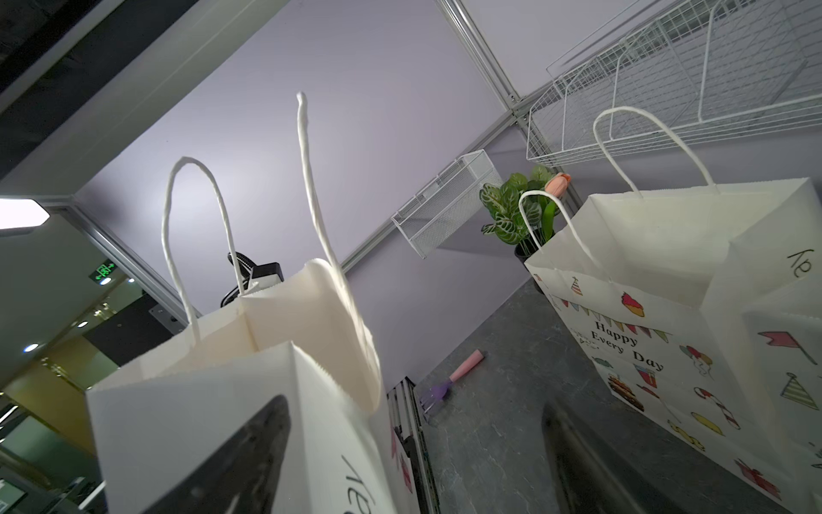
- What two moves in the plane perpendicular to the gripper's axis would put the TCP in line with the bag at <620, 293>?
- Right: 197 millimetres / down: 70 millimetres
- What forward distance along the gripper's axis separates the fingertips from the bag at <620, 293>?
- 168 millimetres
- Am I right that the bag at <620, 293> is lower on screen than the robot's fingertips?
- No
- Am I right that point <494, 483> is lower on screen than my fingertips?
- Yes
